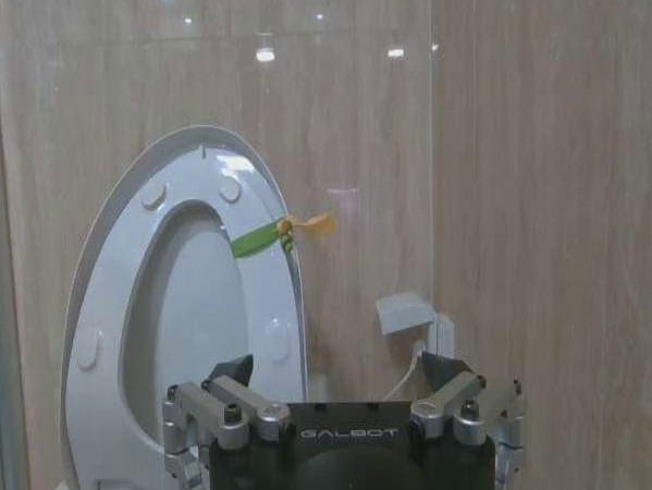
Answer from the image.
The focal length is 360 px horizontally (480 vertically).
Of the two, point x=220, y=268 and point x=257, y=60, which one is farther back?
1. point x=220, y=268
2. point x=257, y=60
2.
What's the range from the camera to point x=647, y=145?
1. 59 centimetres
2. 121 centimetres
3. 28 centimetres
3.
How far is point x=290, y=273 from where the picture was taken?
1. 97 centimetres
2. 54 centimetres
2.
